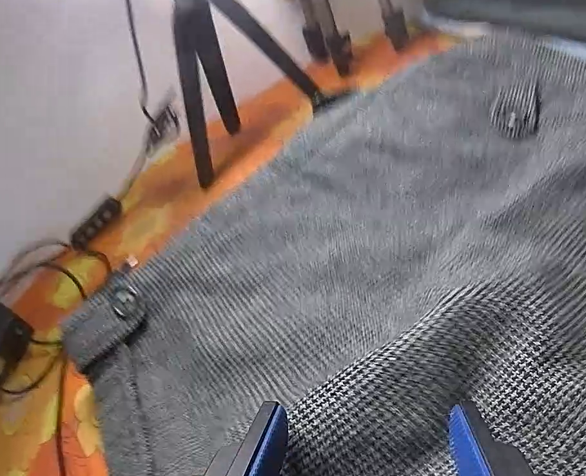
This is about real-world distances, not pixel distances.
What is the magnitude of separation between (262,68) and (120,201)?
210 mm

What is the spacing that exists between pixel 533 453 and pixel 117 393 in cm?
18.7

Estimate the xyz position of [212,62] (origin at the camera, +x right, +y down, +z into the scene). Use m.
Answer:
(-0.073, -0.149, 0.310)

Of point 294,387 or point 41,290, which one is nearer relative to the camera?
point 294,387

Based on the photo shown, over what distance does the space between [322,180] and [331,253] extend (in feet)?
0.20

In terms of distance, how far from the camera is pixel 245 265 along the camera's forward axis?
20.7cm

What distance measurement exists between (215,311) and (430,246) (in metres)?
0.11

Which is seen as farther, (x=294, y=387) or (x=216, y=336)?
(x=216, y=336)

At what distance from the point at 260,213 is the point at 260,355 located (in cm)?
9.5

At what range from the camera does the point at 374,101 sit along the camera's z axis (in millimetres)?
250

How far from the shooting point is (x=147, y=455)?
148 millimetres

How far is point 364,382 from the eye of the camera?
11.3cm

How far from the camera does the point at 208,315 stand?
190mm

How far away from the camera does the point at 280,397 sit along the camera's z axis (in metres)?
0.14

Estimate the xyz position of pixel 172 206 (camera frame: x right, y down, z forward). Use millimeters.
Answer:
(-104, -29, 330)

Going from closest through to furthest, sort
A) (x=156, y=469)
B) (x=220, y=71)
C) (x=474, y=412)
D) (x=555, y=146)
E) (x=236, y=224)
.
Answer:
(x=474, y=412)
(x=156, y=469)
(x=555, y=146)
(x=236, y=224)
(x=220, y=71)

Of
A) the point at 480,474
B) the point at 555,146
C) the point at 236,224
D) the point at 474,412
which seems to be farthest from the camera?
the point at 236,224

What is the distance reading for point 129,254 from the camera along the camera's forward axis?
1.016 feet

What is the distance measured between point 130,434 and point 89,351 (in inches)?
2.27

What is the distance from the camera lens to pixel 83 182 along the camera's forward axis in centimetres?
38.3

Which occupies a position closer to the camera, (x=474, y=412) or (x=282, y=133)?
(x=474, y=412)

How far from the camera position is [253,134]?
0.36m

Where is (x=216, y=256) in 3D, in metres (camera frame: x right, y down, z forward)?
(-0.043, 0.009, 0.219)
